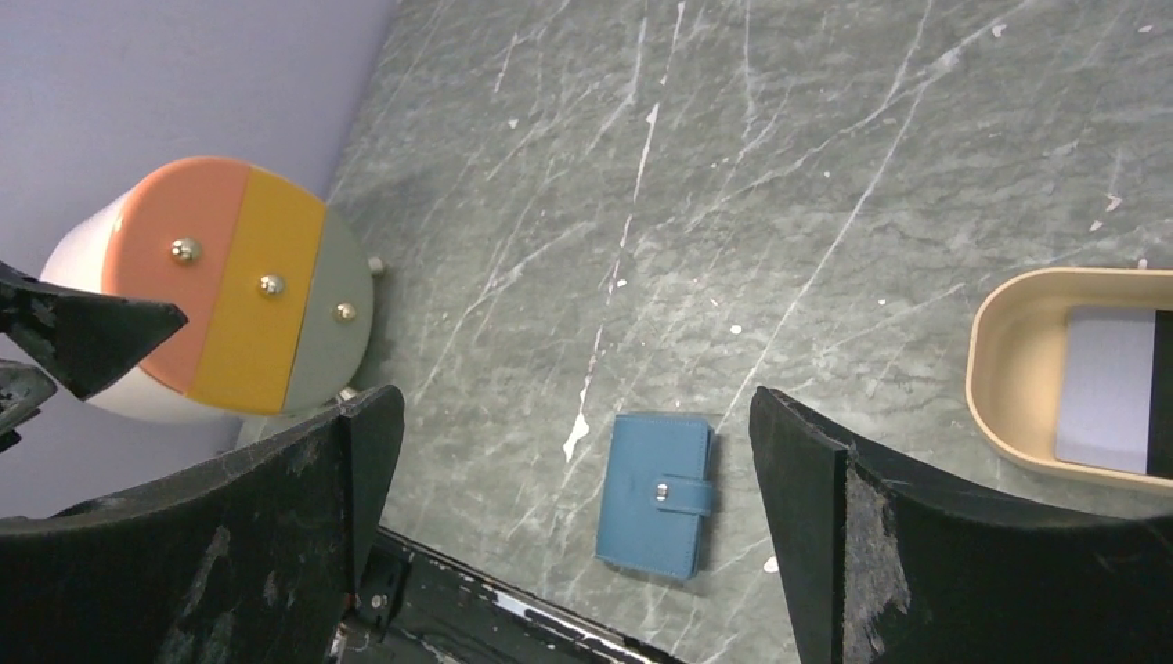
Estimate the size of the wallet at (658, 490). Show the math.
Physical size ≈ 10.5 cm
Opposite edges: (644, 570), (672, 415)
Size in pixels = √((672 − 644)² + (570 − 415)²) = 158 px
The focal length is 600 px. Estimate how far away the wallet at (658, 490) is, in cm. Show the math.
Distance from the camera = focal length × physical size ÷ size in pixels = 600 × 10.5 ÷ 158 = 39.9 cm
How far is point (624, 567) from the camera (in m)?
0.423
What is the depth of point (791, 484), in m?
0.117
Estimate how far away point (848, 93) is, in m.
0.448
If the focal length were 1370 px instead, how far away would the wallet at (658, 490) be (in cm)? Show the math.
Distance from the camera = focal length × physical size ÷ size in pixels = 1370 × 10.5 ÷ 158 = 91.0 cm
